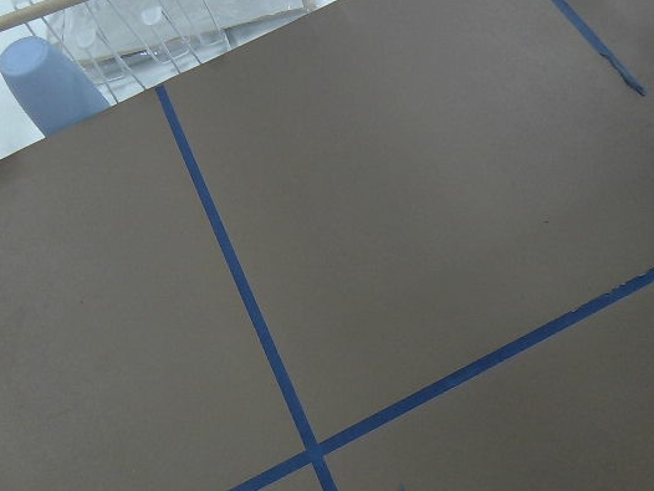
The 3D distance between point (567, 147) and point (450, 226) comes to 131 mm.
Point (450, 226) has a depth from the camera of 505 mm.
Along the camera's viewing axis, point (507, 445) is 435 mm out.
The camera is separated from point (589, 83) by 533 mm.
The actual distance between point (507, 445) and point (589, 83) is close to 338 mm.
